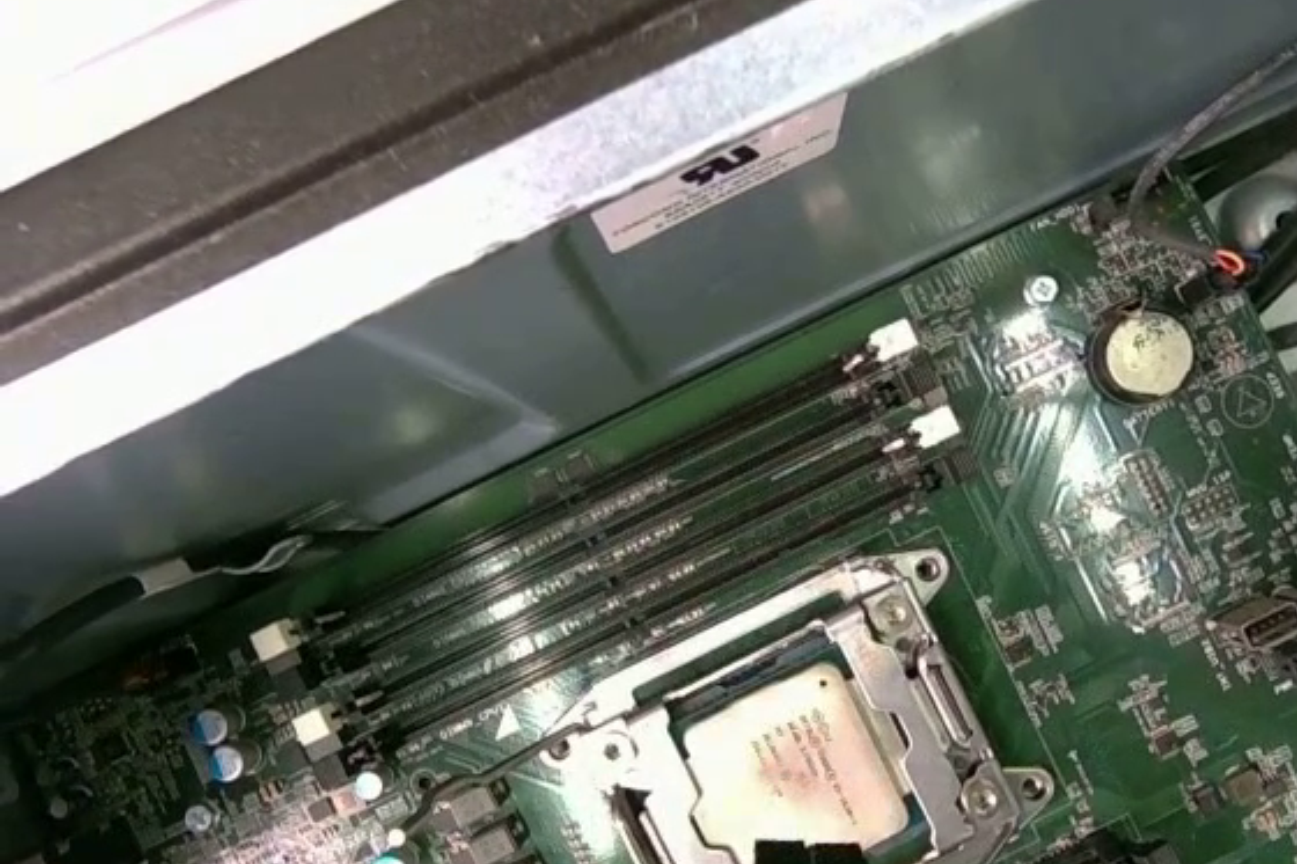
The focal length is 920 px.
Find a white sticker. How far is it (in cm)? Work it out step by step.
Location: (790, 144)
Endpoints: (602, 233), (842, 118)
Apparent size = √((842 − 602)² + (233 − 118)²) = 266 px
Real size ≈ 3.0 cm
Depth = focal length × real size ÷ apparent size = 920 × 3.0 ÷ 266 = 10.4 cm
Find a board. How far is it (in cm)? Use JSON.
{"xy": [1103, 526], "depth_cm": 21.2}
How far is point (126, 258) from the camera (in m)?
0.06
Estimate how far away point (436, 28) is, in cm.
6.2
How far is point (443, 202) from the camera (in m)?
0.06
